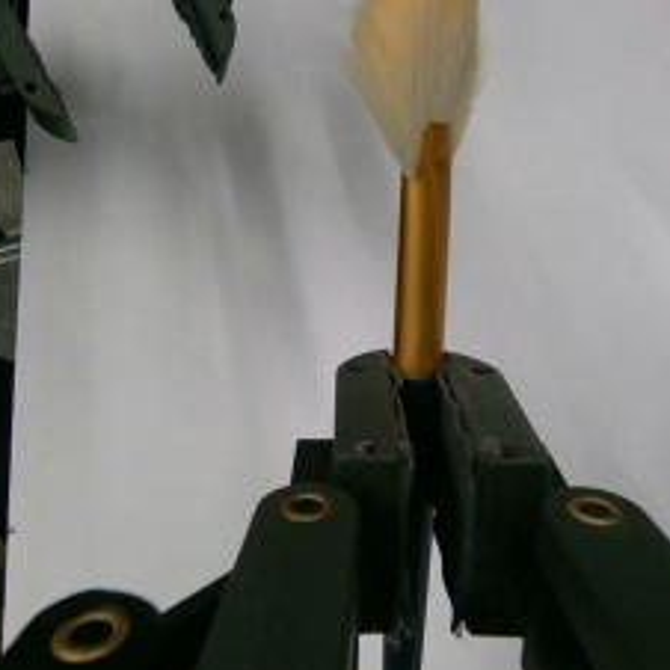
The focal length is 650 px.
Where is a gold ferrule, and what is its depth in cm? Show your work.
Pixel: (425, 185)
Endpoints: (417, 378), (428, 126)
Size in pixels = √((428 − 417)² + (378 − 126)²) = 252 px
Physical size ≈ 3.6 cm
Depth = focal length × physical size / size in pixels = 650 × 3.6 / 252 = 9.3 cm
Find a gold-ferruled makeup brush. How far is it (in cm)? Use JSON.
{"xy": [416, 37], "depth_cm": 8.7}
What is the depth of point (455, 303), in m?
0.254
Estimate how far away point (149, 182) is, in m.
0.321
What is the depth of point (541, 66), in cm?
31.9
